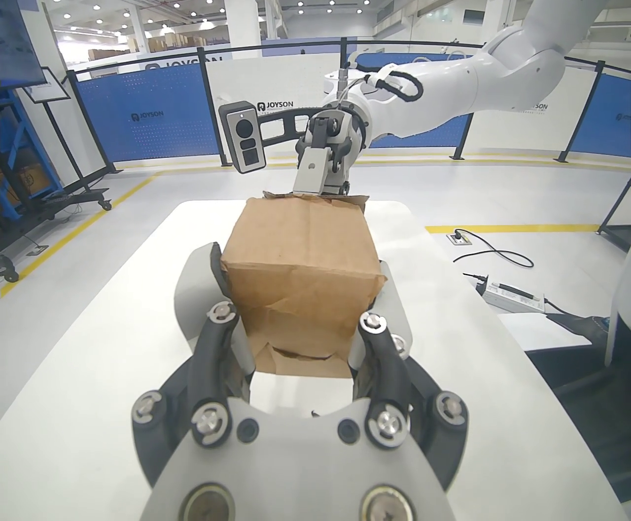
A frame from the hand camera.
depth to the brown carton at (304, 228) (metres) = 0.114
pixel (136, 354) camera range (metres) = 0.278
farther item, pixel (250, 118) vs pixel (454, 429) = pixel (250, 118)
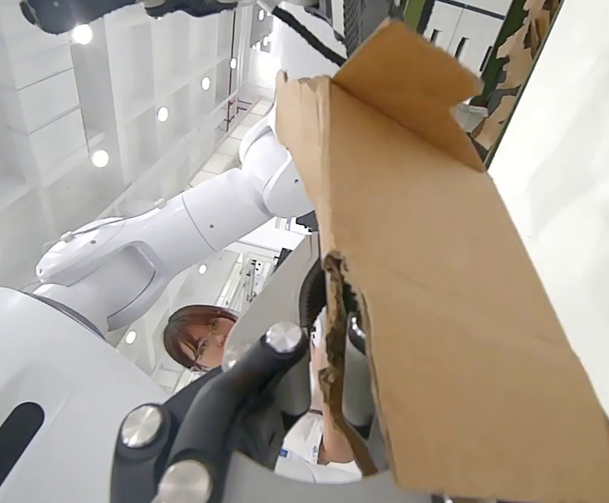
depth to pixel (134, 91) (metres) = 5.320
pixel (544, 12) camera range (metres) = 0.674
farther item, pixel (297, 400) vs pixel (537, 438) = pixel (297, 400)
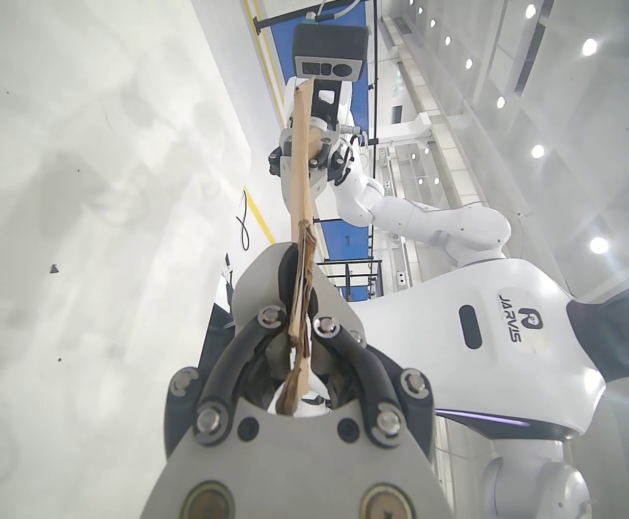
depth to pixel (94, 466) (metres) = 0.215
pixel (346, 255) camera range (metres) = 4.421
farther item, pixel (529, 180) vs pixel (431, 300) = pixel (529, 180)
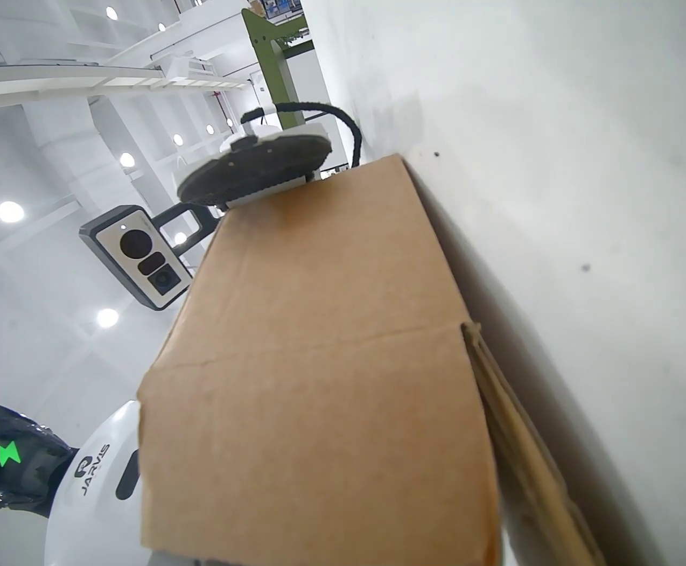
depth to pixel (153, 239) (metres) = 0.167
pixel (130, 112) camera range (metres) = 4.124
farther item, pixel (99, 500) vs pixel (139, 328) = pixel (139, 328)
